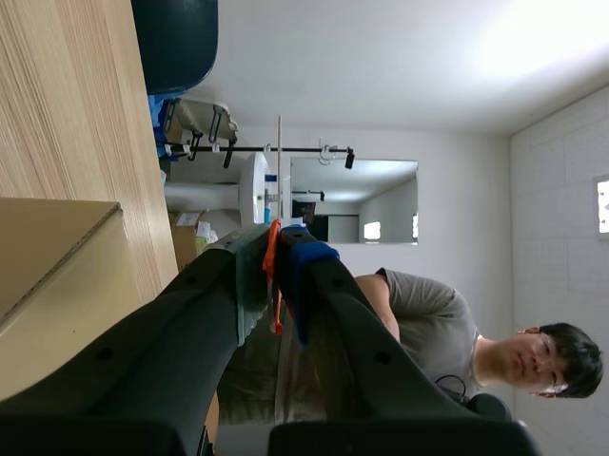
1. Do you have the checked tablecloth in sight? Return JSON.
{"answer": false}
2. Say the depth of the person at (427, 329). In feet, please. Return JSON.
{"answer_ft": 3.1}
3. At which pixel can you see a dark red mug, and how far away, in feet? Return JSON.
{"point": null, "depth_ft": null}
